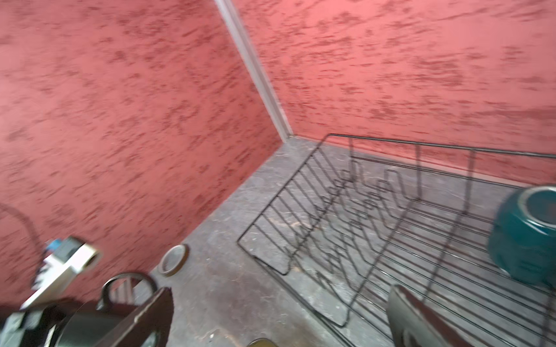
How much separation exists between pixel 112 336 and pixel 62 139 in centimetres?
68.1

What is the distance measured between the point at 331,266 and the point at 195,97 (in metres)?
0.601

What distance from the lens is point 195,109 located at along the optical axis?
705mm

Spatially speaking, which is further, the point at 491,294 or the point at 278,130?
the point at 278,130

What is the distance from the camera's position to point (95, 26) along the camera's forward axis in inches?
20.78

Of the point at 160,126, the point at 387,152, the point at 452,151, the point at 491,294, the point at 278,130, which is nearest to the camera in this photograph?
the point at 491,294

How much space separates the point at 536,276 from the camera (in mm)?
264

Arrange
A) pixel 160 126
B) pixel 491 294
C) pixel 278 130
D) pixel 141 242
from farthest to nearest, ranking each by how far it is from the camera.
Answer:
pixel 278 130, pixel 141 242, pixel 160 126, pixel 491 294

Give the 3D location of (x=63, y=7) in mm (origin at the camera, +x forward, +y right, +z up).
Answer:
(490, -480, 347)

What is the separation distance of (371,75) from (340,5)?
5.74 inches

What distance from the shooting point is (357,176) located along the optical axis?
1.874 feet

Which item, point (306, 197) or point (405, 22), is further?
point (306, 197)

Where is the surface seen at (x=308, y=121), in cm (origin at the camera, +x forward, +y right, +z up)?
(78.5, 10.6, 17.2)

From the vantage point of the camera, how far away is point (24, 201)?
0.524 m

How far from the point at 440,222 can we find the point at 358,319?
22.1 centimetres

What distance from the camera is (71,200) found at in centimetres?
57.4

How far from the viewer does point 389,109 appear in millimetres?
509

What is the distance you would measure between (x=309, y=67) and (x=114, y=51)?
0.504 metres

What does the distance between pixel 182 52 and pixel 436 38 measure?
0.624 metres

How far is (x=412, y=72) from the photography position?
41.9 centimetres

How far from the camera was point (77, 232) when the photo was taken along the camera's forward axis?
59.8 cm

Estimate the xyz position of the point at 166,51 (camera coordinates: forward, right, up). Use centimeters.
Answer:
(62.3, -31.4, 32.5)

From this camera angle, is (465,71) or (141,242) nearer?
(465,71)
